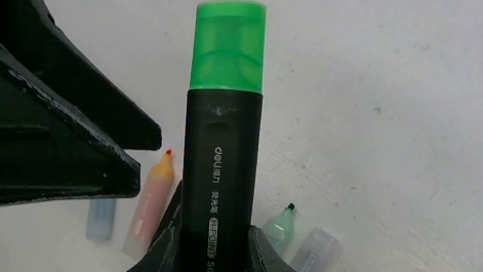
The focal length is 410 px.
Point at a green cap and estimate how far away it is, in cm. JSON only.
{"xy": [231, 26], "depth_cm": 13.7}
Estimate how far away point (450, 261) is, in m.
0.284
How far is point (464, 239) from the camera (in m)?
0.285
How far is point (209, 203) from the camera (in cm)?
13.7
